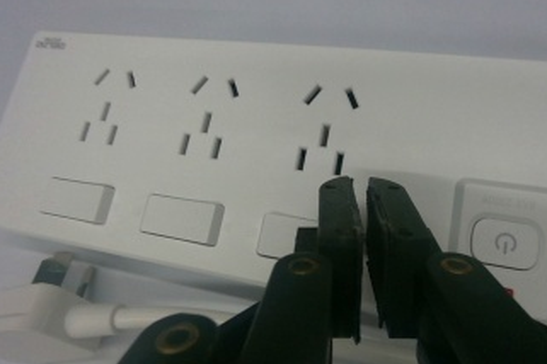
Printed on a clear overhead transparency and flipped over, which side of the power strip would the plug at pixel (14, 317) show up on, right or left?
right
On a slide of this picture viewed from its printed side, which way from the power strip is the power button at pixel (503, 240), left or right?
right
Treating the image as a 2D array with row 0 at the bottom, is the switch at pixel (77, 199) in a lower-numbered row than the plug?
no
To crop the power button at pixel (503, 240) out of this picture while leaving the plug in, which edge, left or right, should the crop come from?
right
